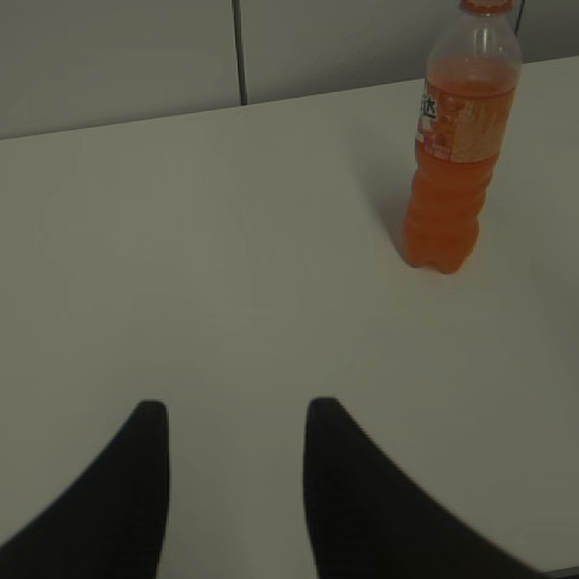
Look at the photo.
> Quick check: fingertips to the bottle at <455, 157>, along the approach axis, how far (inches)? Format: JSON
{"estimate_in": 13.0}
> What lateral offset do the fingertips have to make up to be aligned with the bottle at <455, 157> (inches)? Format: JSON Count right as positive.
{"right_in": 6.4}
